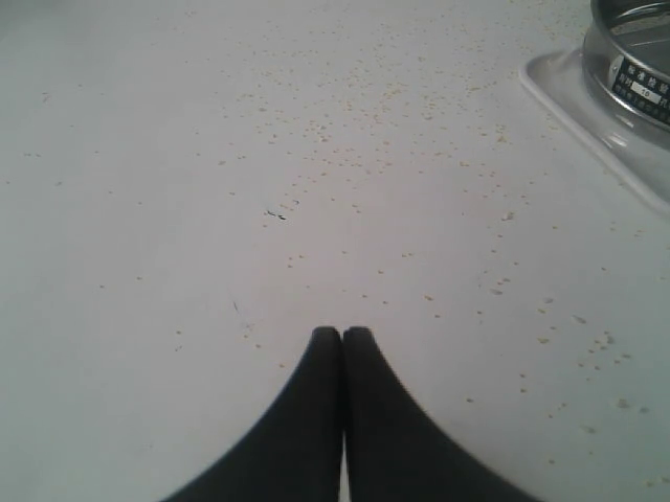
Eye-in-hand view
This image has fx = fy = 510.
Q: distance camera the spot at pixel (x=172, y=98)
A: 0.421 meters
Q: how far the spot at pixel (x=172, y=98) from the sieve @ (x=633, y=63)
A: 0.330 meters
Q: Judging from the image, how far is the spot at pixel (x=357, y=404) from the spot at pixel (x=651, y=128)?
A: 0.329 meters
